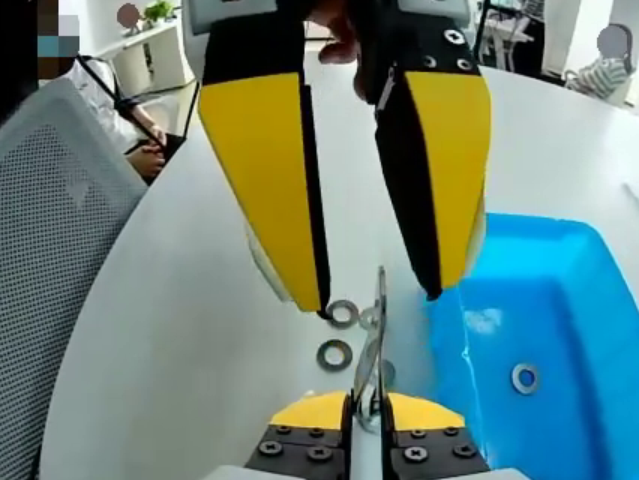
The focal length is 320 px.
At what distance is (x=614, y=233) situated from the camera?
21.3 cm

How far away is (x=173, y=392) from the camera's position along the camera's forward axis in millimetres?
152

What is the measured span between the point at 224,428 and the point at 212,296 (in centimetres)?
8.5

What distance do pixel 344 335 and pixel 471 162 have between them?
13.4 cm

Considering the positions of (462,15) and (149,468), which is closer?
(462,15)

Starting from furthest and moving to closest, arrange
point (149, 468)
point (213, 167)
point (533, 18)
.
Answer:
1. point (533, 18)
2. point (213, 167)
3. point (149, 468)

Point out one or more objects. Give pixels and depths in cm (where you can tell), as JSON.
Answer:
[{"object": "washers", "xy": [333, 353], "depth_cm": 16.5}, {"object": "blue container", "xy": [611, 336], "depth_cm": 11.9}, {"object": "worktop", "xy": [189, 380], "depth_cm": 15.7}, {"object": "tweezers", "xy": [372, 336]}]

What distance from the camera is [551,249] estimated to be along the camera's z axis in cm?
16.6

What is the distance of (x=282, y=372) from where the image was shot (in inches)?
6.27

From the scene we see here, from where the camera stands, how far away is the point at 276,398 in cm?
14.9

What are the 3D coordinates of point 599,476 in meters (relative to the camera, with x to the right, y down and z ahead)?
(0.146, 0.132, 0.083)

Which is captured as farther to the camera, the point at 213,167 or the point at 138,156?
the point at 138,156

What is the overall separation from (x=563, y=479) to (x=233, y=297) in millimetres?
224

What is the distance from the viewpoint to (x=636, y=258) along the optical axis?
0.617 ft

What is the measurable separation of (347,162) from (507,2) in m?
1.758

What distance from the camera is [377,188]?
0.263 meters

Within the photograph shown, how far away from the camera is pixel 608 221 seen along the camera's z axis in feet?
0.736

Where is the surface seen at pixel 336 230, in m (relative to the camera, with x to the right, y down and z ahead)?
(0.012, -0.007, 0.230)
